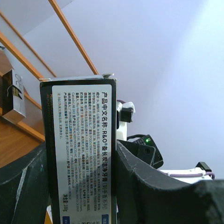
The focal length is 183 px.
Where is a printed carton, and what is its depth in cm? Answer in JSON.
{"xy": [80, 140], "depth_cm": 11.3}
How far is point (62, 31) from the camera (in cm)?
77.3
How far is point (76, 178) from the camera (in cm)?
11.5
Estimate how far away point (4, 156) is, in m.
0.44
